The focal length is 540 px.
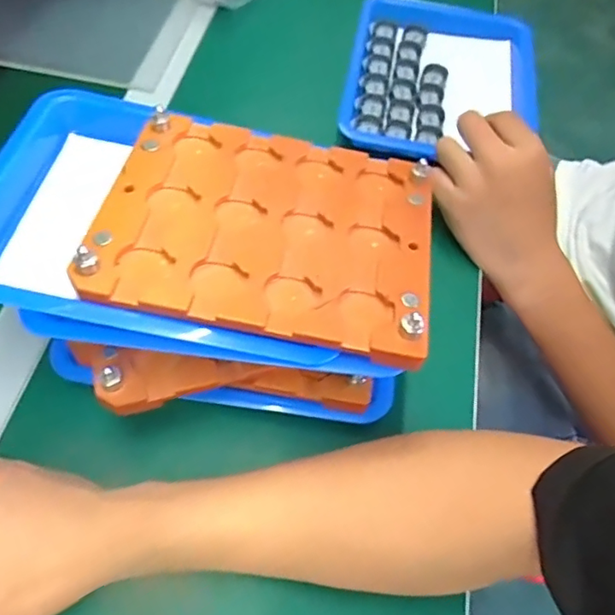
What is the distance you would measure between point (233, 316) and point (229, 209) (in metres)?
0.076

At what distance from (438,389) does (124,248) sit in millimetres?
302

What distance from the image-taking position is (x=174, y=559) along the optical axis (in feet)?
0.898

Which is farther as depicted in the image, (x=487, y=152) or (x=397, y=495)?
(x=487, y=152)

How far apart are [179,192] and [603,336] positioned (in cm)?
32.6

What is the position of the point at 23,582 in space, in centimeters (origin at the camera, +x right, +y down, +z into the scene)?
(-13.1, 12.6, 25.0)

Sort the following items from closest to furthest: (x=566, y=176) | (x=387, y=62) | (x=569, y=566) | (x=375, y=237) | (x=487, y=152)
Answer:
(x=569, y=566)
(x=375, y=237)
(x=487, y=152)
(x=387, y=62)
(x=566, y=176)

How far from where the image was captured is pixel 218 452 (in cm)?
36.4

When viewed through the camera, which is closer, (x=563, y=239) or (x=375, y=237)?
(x=375, y=237)

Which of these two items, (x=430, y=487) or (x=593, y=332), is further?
(x=593, y=332)

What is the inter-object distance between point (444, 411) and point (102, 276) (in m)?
0.321

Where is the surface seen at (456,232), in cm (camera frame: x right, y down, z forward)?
(11.7, -5.9, 42.2)

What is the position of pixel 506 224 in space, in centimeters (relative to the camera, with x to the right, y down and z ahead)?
(14.5, -6.1, 39.3)

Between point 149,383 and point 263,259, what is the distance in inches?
3.74

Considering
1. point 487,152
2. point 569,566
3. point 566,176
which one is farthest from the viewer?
point 566,176

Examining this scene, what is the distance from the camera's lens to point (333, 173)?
1.144 ft

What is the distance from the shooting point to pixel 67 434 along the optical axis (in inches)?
13.96

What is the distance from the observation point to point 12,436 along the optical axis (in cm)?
34.3

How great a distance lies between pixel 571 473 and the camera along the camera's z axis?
265 millimetres

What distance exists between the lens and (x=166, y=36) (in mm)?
541

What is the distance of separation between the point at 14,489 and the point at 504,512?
24.4 centimetres

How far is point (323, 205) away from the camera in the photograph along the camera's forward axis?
330 mm

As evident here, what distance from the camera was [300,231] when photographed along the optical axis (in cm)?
31.7
